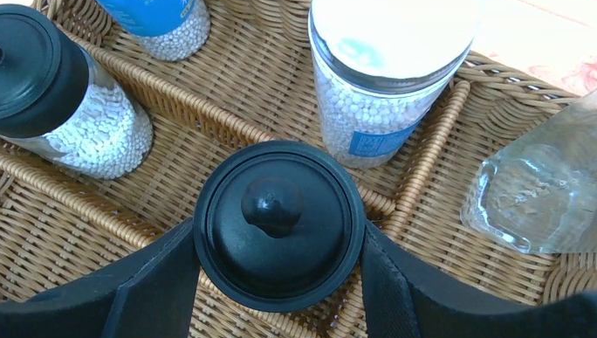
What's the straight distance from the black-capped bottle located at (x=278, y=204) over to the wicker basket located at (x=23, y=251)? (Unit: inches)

Roughly 10.2 inches in a straight line.

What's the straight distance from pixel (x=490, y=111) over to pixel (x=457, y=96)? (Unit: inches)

Roughly 1.7 inches in a straight line.

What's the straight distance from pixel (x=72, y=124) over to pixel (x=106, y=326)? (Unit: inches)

Roughly 6.3 inches in a straight line.

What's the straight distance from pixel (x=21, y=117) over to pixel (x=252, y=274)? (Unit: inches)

Roughly 5.4 inches in a straight line.

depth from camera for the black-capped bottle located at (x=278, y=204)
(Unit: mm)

Looks like 99 millimetres.

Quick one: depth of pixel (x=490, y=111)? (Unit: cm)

Roughly 24.7 centimetres.

